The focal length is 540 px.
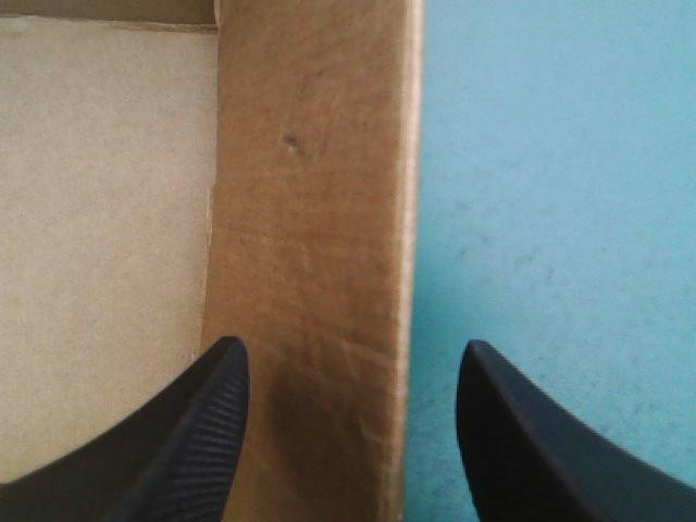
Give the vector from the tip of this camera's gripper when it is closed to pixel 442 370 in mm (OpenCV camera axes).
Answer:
(33, 17, 74)

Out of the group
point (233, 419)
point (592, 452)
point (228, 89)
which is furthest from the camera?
point (228, 89)

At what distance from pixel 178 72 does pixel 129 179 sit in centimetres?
4.4

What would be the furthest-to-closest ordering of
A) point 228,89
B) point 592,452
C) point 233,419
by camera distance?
point 228,89 > point 233,419 > point 592,452

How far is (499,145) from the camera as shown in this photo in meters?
0.195

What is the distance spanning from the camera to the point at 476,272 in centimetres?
19.6

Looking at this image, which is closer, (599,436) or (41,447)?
(599,436)

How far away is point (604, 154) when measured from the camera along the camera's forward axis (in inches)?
7.56

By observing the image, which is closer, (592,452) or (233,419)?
(592,452)

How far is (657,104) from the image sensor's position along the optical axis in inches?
7.50

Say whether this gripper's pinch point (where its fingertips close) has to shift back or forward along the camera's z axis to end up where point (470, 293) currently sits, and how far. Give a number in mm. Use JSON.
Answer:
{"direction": "forward", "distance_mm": 74}

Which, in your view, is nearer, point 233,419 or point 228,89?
point 233,419

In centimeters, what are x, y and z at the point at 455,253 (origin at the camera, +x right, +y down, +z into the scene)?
(4.0, 0.7, 19.7)

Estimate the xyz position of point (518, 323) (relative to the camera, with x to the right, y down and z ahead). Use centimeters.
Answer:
(6.2, 3.2, 19.5)

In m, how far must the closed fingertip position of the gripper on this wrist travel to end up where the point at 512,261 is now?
0.096

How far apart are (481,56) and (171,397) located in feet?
0.525

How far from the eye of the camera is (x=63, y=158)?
20.5 centimetres

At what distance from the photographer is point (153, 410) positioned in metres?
0.087

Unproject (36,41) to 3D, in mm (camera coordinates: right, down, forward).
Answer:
(-117, -73, 204)

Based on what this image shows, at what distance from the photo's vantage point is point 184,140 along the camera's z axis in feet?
0.661

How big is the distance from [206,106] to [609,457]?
0.172 metres

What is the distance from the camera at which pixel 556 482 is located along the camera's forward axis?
0.230 ft

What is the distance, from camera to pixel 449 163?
19.7cm

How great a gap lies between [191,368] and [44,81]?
0.157 m

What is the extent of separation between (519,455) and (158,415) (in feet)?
0.186

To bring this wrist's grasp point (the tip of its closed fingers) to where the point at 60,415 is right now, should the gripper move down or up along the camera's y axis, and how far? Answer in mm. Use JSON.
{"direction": "down", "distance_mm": 36}
